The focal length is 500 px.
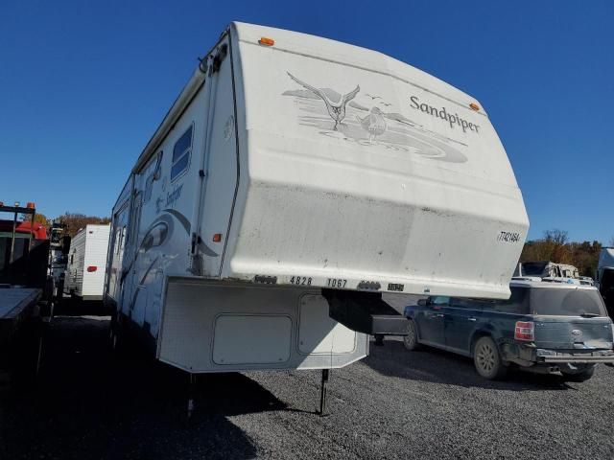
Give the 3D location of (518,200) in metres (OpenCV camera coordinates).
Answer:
(1.95, -0.27, 4.61)

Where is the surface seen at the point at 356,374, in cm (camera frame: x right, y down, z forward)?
(78, 227, 789)

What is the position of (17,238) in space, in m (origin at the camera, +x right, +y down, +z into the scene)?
(-4.62, 0.13, 8.00)

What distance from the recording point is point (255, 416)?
5484 mm

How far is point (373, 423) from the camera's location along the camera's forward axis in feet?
17.9

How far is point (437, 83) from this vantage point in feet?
15.7

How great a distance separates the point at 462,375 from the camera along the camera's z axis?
8.61m

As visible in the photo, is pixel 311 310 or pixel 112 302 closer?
pixel 311 310

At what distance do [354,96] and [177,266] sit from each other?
89.1 inches

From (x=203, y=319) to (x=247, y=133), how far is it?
6.88 ft

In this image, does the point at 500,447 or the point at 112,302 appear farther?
the point at 112,302

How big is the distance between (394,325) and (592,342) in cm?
560

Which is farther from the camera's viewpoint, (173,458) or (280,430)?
(280,430)

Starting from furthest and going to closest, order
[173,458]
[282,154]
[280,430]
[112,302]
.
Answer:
[112,302] > [280,430] > [173,458] > [282,154]

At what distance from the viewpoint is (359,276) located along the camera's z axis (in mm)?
3848

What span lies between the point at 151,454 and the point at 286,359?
1.57m

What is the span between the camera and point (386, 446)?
4828 millimetres

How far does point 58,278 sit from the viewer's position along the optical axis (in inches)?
569

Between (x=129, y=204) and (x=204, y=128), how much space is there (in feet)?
16.0

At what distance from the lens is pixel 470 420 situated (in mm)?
5914

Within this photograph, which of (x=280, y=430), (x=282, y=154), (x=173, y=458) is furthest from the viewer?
(x=280, y=430)

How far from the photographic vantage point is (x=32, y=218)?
7.88 metres

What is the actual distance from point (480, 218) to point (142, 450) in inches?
139
